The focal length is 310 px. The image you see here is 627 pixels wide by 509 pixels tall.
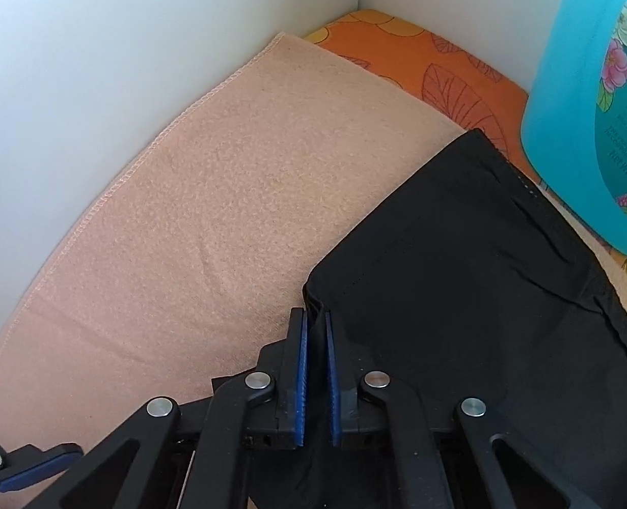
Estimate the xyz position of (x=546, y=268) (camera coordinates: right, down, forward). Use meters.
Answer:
(0.131, 0.009, 0.140)

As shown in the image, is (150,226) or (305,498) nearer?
(305,498)

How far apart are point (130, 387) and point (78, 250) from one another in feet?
0.289

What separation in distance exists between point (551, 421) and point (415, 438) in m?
0.129

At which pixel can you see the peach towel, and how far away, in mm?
(227, 203), 156 mm

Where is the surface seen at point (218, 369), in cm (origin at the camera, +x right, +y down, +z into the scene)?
(-4.4, 5.4, 13.4)

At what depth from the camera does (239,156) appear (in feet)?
0.535

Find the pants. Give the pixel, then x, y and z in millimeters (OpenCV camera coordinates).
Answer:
[477, 305], at (80, 25, 136)

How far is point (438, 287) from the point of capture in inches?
5.43

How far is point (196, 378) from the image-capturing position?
0.434 ft

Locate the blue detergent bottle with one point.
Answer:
(625, 85)

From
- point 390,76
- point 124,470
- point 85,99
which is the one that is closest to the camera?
point 124,470

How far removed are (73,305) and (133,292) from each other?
0.047 m

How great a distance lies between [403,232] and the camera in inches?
5.74

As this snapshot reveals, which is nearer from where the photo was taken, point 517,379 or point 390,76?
point 517,379

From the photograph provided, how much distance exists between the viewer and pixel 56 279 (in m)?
0.145

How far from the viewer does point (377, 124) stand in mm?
168

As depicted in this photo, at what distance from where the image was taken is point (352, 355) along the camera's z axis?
0.297 ft

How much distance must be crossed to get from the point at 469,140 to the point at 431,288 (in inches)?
3.76

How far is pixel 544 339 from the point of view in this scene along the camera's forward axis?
130 mm
